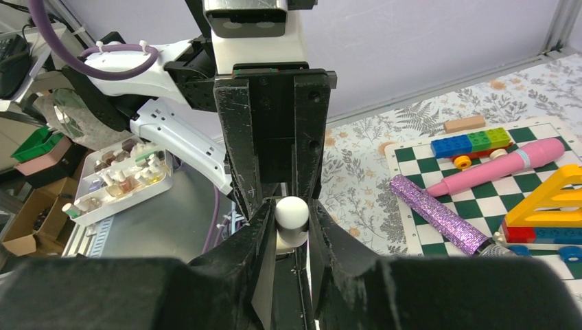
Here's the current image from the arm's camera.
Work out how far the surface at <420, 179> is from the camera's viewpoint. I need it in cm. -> around 57.8 centimetres
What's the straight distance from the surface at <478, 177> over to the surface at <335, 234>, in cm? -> around 52.5 centimetres
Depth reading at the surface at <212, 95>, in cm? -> around 30.0 centimetres
